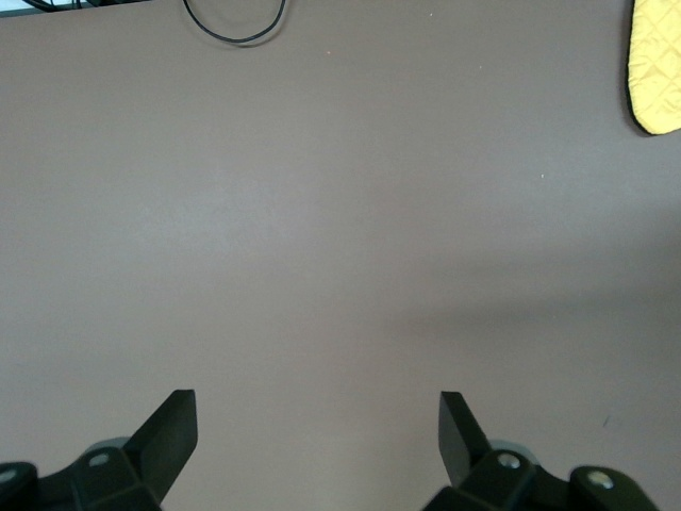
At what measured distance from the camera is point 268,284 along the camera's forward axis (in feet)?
2.020

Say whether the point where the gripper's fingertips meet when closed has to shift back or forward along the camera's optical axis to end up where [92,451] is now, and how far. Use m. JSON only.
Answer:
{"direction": "back", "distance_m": 0.058}

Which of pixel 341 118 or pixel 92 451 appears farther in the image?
pixel 341 118

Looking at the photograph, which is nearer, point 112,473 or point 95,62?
point 112,473

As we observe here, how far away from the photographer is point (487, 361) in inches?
24.11

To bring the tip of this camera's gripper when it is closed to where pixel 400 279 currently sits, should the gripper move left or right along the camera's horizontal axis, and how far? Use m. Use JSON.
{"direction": "right", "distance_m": 0.094}

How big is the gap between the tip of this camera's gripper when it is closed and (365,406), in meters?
0.486

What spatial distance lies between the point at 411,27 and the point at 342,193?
258 mm

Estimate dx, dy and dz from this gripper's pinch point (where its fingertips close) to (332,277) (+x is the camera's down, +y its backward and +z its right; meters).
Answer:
(-0.037, -0.447, -0.006)

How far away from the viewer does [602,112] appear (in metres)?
0.587

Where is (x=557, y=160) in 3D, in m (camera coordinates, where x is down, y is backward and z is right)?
(-0.145, -0.593, 0.309)

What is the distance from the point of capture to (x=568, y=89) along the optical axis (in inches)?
23.11

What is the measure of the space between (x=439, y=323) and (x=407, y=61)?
0.384 meters

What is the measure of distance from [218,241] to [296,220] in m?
0.120

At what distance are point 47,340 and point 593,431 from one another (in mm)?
845

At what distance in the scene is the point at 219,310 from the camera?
24.44 inches

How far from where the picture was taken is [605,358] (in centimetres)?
60.7

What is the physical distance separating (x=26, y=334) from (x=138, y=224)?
0.822 ft

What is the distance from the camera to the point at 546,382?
24.09 inches

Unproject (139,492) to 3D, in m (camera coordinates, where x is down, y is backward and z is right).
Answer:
(0.049, -0.086, -0.043)

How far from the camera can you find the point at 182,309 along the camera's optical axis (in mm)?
623

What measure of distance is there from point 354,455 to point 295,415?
0.359 ft

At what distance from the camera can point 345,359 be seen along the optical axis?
618mm

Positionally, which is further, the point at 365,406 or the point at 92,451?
the point at 365,406

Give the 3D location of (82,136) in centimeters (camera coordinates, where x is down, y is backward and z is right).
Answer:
(-18.5, -61.3, -39.2)
